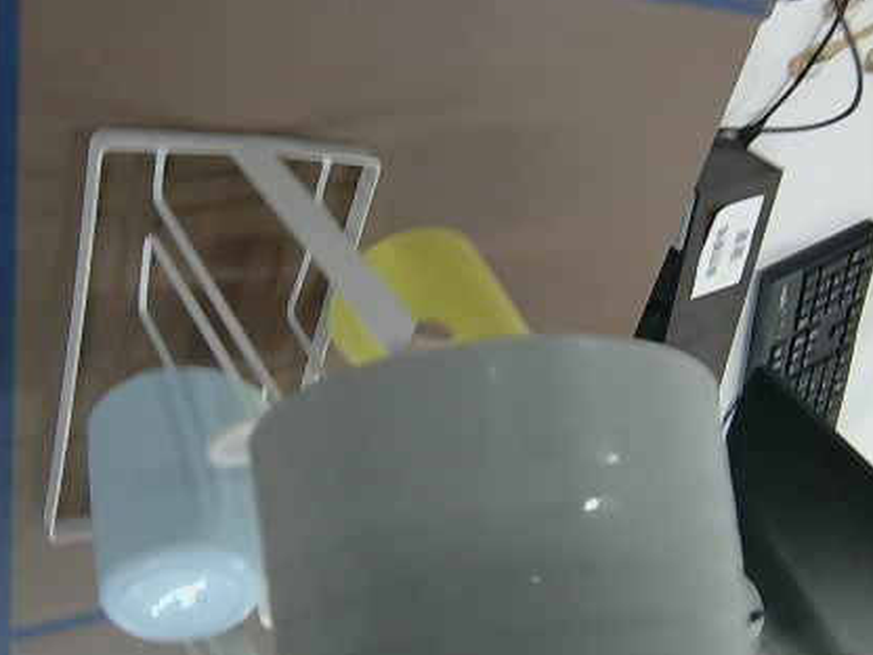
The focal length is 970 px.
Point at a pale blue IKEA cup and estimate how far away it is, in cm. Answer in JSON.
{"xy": [173, 517], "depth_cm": 33.5}
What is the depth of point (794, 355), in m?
0.97
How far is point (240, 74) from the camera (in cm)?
41.6
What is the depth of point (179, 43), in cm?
39.5
